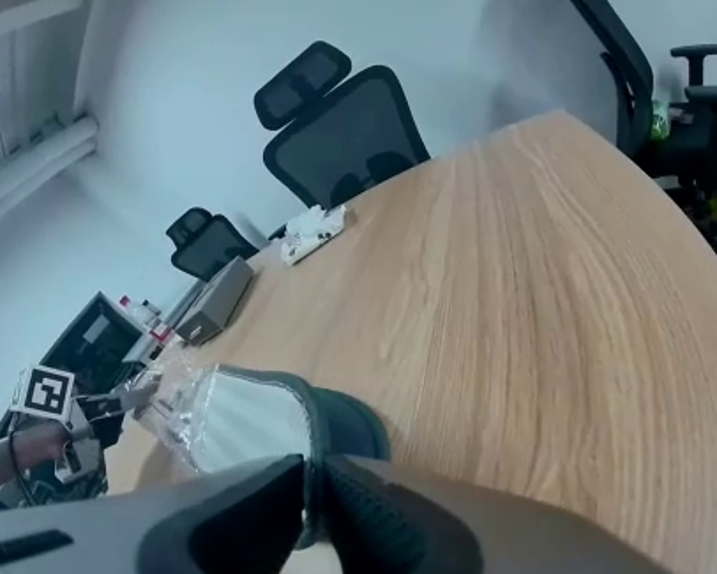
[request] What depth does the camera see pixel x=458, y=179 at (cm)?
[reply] The camera sees pixel x=458, y=179 at a depth of 38.9 cm.
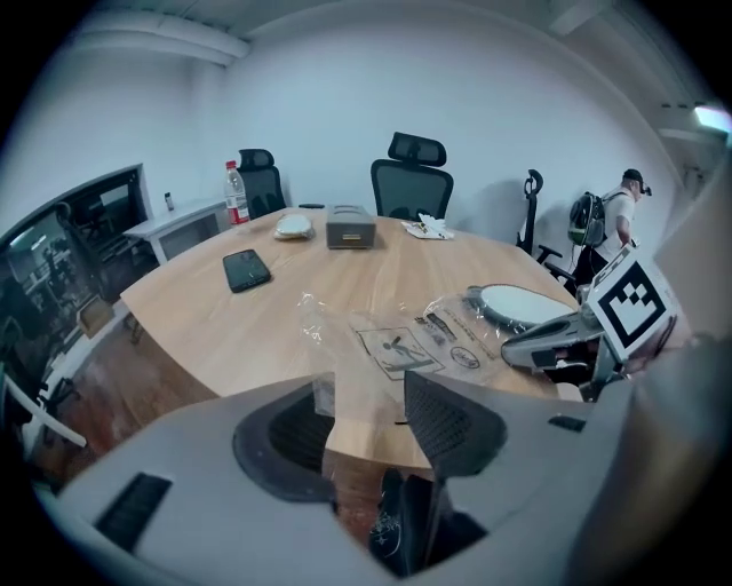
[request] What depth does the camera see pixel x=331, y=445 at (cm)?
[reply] The camera sees pixel x=331, y=445 at a depth of 11.6 cm.
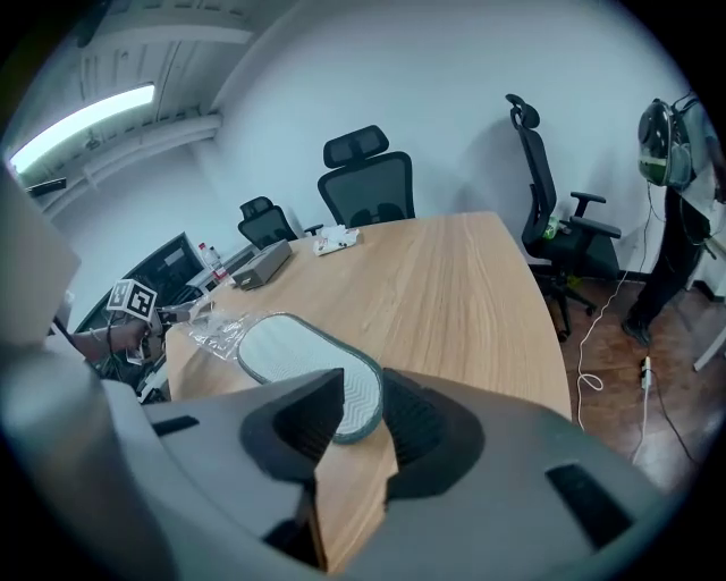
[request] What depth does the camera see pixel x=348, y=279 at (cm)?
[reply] The camera sees pixel x=348, y=279 at a depth of 36.4 cm.
